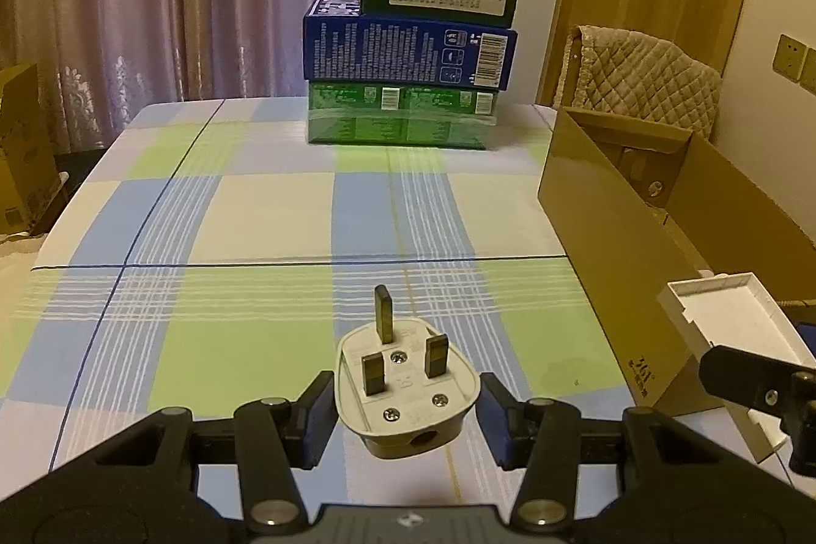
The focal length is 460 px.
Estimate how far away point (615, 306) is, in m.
0.379
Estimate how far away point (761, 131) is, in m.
0.774
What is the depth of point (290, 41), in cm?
139.4
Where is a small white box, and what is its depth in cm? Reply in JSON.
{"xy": [724, 308], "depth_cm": 18.0}
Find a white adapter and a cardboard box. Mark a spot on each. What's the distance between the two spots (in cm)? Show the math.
White adapter: pixel (405, 385), depth ~ 14.4 cm
Cardboard box: pixel (608, 164), depth ~ 38.0 cm
Difference in the image plane ~ 22.5 cm
Depth difference = 38.0 - 14.4 = 23.6 cm
Straight-line distance = sqrt(difference in the image plane**2 + depth difference**2) = sqrt(22.5**2 + 23.6**2) = 32.6 cm
